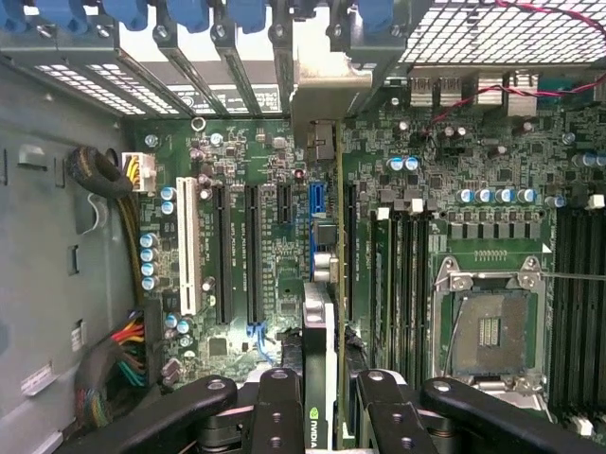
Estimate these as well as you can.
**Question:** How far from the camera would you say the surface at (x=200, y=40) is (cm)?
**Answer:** Maybe 13.1 cm.

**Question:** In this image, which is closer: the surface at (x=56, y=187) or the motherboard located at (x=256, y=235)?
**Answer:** The surface at (x=56, y=187), I think.

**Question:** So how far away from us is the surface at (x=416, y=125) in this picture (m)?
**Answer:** Roughly 0.239 m.

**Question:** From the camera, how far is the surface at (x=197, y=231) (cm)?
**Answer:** Maybe 23.9 cm.

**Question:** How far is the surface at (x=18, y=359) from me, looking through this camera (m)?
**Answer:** Around 0.147 m.

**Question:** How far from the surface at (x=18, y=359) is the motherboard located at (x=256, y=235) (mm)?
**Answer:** ~136 mm

